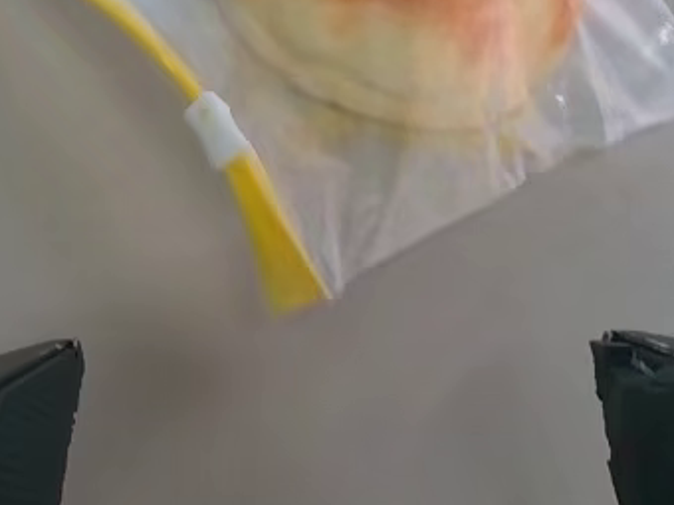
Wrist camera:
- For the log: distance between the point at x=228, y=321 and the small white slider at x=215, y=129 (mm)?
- Approximately 32 mm.
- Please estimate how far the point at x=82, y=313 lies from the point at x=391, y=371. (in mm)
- Roughly 54 mm in a straight line.
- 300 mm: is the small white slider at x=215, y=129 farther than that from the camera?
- No
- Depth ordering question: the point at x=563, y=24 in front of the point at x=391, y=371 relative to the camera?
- No
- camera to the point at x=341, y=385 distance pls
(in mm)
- It's roughly 134 mm from the lens.
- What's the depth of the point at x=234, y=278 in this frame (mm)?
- 138 mm from the camera.
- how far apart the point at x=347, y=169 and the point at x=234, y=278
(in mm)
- It comes to 31 mm.
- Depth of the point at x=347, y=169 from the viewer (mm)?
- About 150 mm from the camera.
